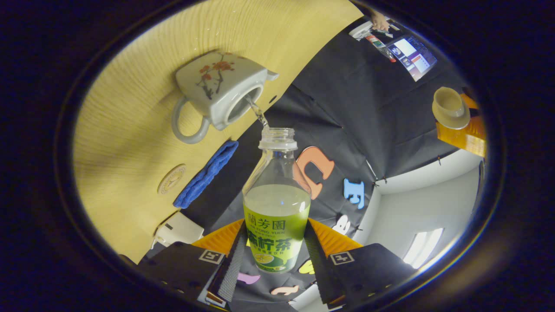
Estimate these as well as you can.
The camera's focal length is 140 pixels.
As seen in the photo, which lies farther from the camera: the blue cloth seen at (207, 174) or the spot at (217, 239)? The farther one is the blue cloth seen at (207, 174).
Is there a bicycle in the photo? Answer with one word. No
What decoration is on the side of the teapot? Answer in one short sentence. It has a reddish floral design with dark branches.
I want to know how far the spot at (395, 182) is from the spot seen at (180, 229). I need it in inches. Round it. Close to 91 in.
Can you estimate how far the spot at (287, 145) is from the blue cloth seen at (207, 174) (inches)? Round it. Close to 17 in.
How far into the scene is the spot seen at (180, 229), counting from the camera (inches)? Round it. About 14 in from the camera.
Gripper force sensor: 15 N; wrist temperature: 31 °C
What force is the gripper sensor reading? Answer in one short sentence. The gripper force sensor reads 15 N.
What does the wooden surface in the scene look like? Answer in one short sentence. It is a light yellowish surface with a wood grain.
